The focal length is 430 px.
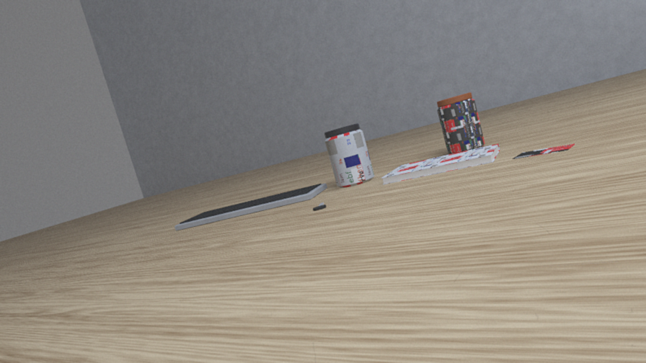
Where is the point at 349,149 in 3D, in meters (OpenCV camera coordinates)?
(0.058, -0.070, 0.951)

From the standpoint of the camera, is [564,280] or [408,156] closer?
[564,280]

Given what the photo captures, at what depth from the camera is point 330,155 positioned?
0.978 meters

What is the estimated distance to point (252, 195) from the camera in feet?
4.727

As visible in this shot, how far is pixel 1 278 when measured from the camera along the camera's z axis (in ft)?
3.581

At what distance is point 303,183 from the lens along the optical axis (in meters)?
1.365

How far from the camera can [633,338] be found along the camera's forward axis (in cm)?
19.1

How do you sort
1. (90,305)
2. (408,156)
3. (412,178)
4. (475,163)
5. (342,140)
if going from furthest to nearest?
(408,156) → (342,140) → (412,178) → (475,163) → (90,305)

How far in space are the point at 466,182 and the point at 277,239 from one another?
29.1 cm

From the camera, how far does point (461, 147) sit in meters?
1.000

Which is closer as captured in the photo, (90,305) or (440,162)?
(90,305)

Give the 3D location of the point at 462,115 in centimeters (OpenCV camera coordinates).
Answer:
(31.7, -15.0, 98.7)

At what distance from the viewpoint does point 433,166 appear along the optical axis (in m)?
0.822

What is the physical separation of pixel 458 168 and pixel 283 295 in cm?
51.7

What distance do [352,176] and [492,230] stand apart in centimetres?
57.5

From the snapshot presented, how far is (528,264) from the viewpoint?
29.9 cm

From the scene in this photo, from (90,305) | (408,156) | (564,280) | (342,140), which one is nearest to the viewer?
(564,280)

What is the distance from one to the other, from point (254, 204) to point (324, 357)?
77.1 cm

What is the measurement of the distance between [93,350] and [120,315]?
87 millimetres

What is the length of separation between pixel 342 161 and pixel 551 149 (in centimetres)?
41.3

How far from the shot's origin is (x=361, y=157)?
96.0cm

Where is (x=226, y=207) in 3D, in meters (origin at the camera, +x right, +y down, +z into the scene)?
(-0.246, 0.067, 1.103)

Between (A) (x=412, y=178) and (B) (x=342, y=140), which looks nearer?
(A) (x=412, y=178)
